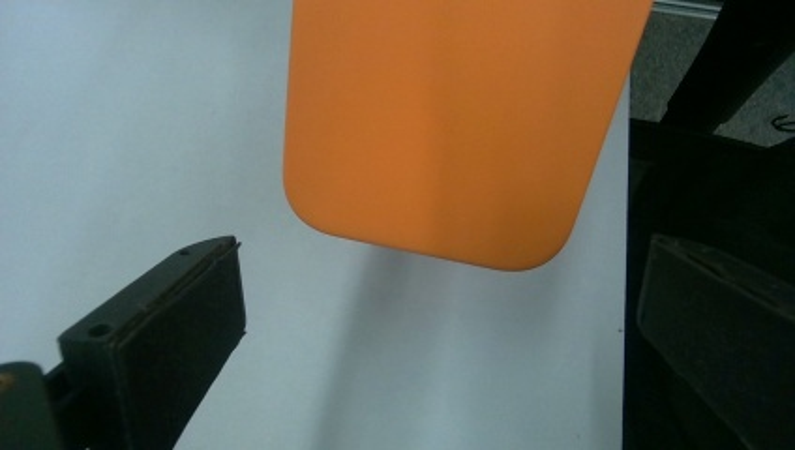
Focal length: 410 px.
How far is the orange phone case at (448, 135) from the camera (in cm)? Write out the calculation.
Real span: about 7.6 cm
Edges: (285, 135), (604, 135)
Span in the image = 604 - 285 = 319 px
Depth = focal length * real span / span in the image = 410 * 7.6 / 319 = 9.8 cm
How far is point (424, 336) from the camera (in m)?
0.160
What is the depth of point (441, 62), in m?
0.090
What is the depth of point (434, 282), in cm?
16.8
